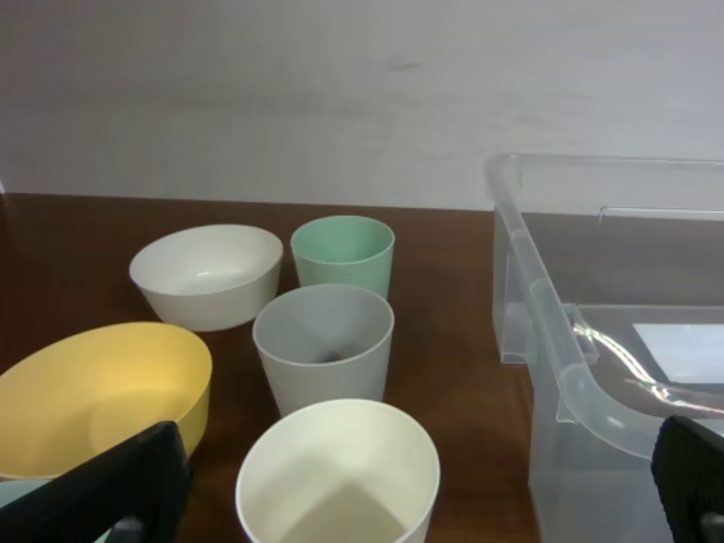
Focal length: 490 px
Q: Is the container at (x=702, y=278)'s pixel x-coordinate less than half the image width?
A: no
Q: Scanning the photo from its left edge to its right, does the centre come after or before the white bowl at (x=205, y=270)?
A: after
